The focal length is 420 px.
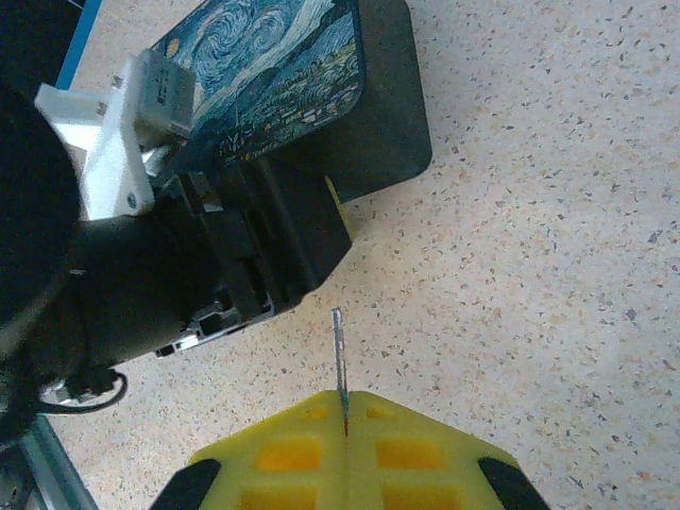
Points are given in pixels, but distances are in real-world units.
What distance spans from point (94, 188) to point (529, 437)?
0.709 feet

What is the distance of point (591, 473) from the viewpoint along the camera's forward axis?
15.8cm

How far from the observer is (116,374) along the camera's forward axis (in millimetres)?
146

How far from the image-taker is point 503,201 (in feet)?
0.652

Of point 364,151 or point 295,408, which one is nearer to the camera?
point 295,408

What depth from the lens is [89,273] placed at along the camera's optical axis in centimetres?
13.2

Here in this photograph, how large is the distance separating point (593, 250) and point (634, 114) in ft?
0.199

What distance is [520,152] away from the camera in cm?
19.9

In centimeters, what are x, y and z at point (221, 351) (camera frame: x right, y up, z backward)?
(-8.4, -6.4, -29.2)

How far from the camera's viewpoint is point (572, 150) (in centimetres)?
18.5

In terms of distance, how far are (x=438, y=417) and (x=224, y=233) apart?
0.130m

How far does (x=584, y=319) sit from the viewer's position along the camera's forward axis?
169 millimetres

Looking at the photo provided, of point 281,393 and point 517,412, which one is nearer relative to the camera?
point 517,412

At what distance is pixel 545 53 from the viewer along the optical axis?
20.1cm

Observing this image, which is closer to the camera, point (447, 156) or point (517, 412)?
point (517, 412)

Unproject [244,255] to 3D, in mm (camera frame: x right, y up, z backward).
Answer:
(-36, 1, -154)

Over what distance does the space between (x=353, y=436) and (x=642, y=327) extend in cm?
14.4

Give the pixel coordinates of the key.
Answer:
(340, 356)

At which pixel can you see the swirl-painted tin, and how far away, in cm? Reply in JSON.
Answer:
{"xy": [271, 80], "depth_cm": 20.0}
